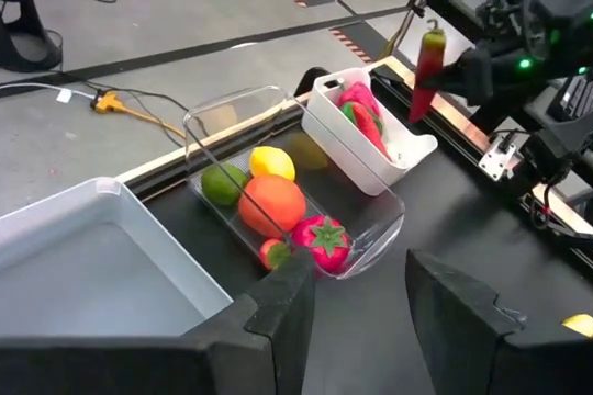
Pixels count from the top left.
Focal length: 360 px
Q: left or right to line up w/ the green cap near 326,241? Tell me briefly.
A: Left, as far as I can tell.
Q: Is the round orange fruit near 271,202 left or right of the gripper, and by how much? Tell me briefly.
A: About 2.9 inches left, I think.
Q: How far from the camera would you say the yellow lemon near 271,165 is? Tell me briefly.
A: It's about 17.8 inches away.
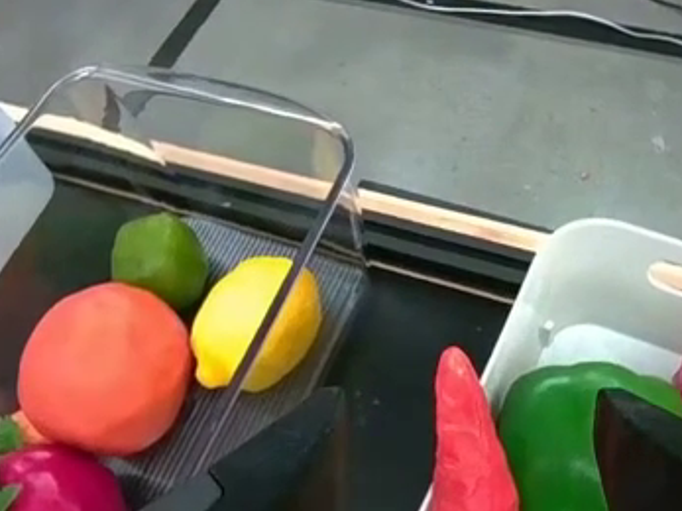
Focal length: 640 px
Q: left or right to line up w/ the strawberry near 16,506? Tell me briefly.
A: Left, as far as I can tell.
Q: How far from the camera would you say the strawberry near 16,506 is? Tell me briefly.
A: It's about 9.6 inches away.
